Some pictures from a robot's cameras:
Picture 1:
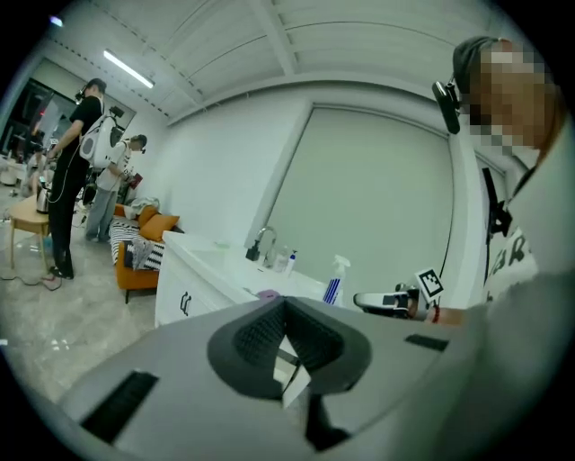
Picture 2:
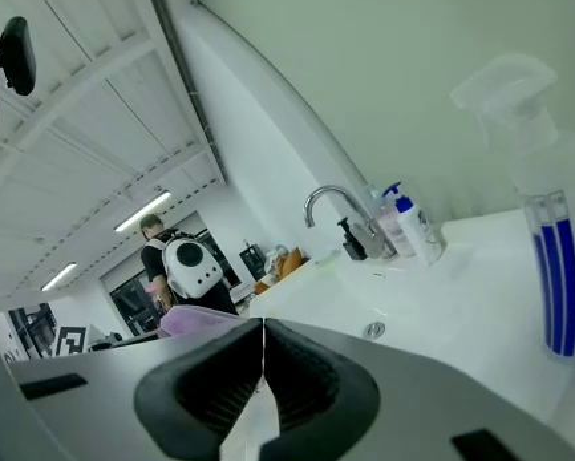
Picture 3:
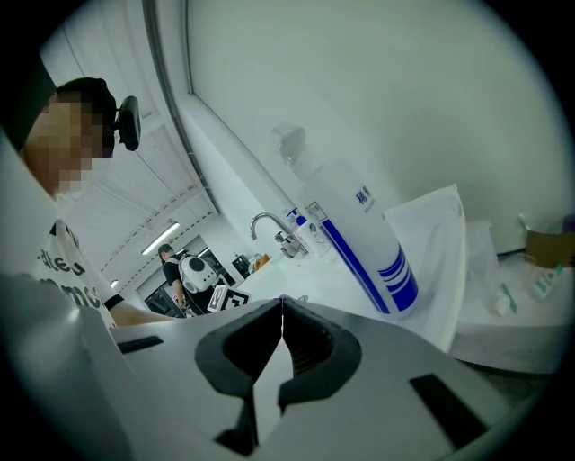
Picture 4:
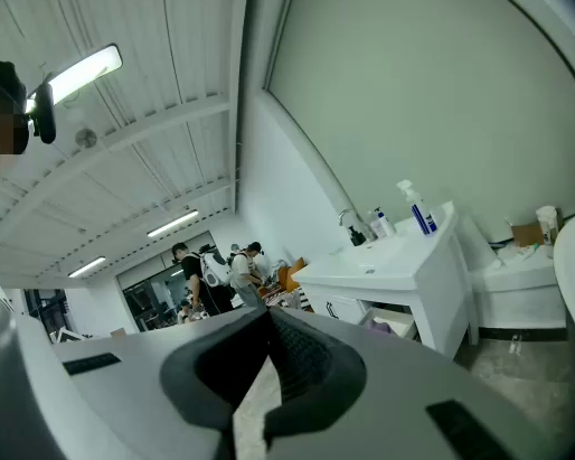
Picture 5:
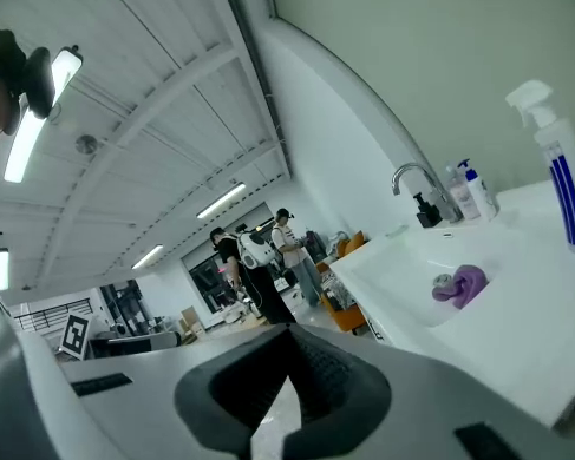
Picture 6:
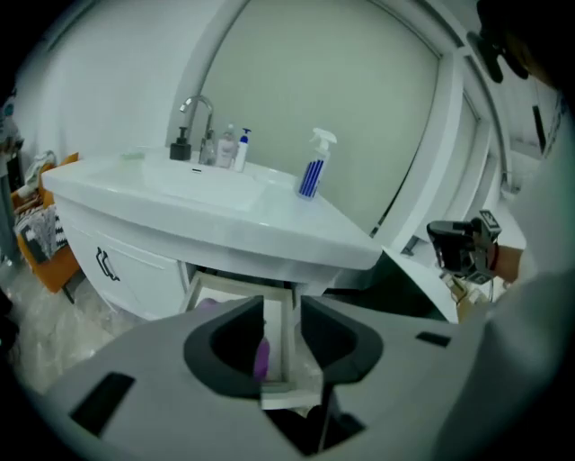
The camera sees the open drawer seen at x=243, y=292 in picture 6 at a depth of 34 centimeters.
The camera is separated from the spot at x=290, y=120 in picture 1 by 112 centimeters.
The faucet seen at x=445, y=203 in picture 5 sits 45 centimeters from the camera.
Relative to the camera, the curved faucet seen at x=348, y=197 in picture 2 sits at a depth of 52 centimeters.
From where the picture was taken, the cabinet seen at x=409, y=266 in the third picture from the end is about 48 centimeters away.
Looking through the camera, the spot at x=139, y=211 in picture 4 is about 262 centimeters away.
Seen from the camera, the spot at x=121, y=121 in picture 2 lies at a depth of 160 centimeters.
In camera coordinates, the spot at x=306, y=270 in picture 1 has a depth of 105 centimeters.
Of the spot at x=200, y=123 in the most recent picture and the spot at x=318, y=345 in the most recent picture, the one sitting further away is the spot at x=200, y=123 in the most recent picture.
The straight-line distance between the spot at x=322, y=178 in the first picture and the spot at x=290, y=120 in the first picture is 69 centimeters.
